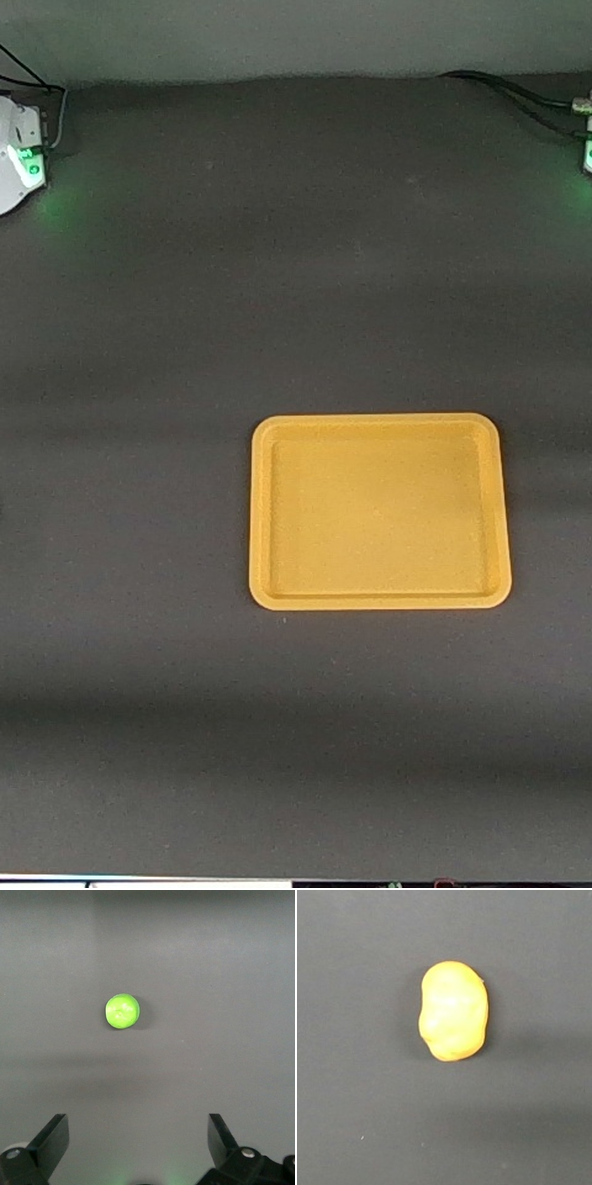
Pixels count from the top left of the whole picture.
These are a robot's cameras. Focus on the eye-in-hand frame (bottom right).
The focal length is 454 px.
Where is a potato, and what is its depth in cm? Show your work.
Position in the image: (452, 1011)
Opposite edges: (453, 961), (453, 1060)
Apparent size = 1060 - 961 = 99 px
Physical size ≈ 9.3 cm
Distance = focal length * physical size / apparent size = 454 * 9.3 / 99 = 42.6 cm
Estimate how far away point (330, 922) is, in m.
0.441
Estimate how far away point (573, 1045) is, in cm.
46.4
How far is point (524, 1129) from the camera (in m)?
0.492
